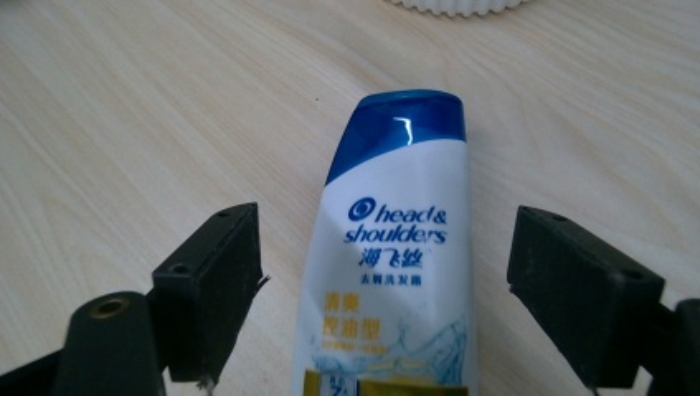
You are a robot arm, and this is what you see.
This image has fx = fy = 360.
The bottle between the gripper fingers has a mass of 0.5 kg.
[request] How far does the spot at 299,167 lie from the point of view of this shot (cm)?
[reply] 16.6
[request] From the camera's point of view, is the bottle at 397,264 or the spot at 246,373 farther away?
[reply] spot at 246,373
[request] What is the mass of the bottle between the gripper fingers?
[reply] The bottle has a mass of 0.5 kg.
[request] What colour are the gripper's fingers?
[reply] The gripper's fingers are black.
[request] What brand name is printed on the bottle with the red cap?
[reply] The cap is blue, not red, and the brand name on the bottle is head & shoulders.
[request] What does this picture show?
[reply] A head & shoulders bottle lies on a pale wood-grain surface between two gripper fingers, with the edge of a white ribbed object at the top.
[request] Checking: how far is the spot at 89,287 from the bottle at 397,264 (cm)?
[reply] 14.6
